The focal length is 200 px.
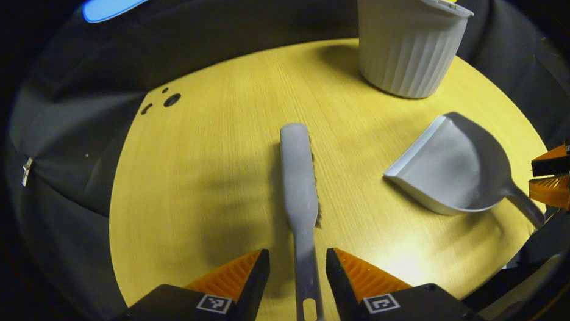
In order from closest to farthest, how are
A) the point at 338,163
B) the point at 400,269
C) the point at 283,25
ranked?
the point at 400,269, the point at 338,163, the point at 283,25

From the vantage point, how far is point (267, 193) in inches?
8.55

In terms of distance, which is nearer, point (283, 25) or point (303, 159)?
point (303, 159)

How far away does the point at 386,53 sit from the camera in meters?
0.20

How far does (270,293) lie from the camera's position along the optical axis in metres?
0.15

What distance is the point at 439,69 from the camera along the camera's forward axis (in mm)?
191

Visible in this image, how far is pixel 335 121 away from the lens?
257 millimetres

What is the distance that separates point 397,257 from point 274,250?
0.425 feet

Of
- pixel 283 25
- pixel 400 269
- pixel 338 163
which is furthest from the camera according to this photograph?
pixel 283 25

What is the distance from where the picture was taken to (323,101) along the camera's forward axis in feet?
0.92

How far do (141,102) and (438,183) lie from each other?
0.62 m

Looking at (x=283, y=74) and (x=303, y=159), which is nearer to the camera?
(x=303, y=159)

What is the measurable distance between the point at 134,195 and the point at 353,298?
0.33 m

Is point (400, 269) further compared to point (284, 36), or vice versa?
point (284, 36)

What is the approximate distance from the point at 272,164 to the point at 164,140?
8.15 inches

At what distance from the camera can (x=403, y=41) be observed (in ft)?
0.55

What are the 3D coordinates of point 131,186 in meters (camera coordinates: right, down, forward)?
(-0.262, 0.047, 0.253)

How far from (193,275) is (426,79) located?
43.7cm

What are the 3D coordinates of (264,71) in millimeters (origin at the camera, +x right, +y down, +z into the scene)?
(-43, -198, 346)

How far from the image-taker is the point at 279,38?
0.36m

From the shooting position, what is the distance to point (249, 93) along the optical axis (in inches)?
12.44

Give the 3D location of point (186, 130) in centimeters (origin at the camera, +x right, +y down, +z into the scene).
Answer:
(-16.5, -5.8, 29.4)

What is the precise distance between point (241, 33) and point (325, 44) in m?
0.20
